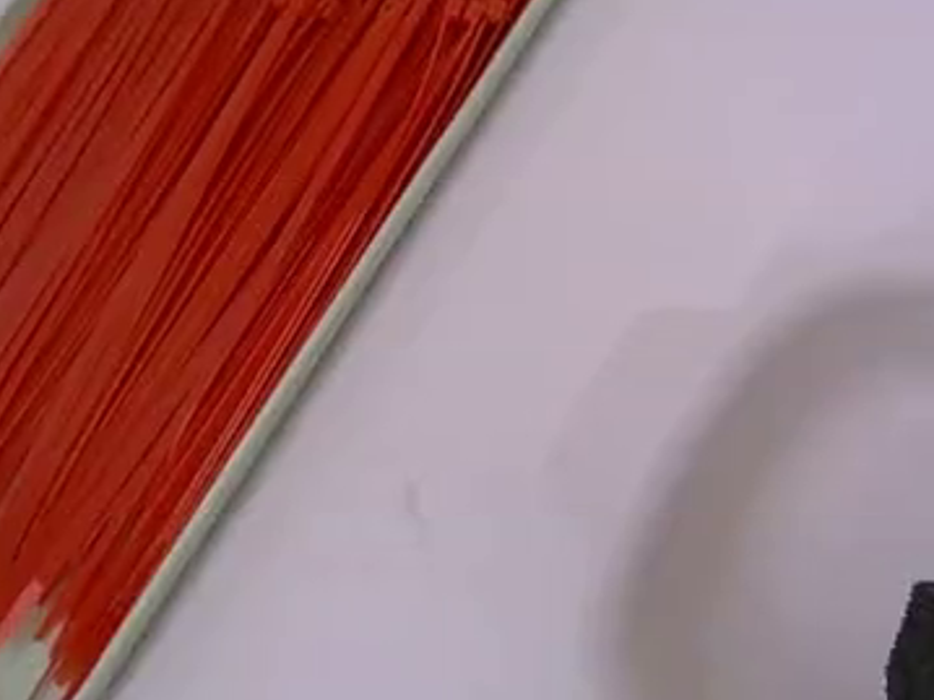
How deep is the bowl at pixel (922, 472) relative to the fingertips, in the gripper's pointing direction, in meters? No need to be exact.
0.13 m from the fingertips.
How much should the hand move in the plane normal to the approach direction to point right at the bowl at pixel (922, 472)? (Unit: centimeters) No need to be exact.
Aligning the claw with the bowl at pixel (922, 472) in the gripper's frame takes 13 cm right and 8 cm down.
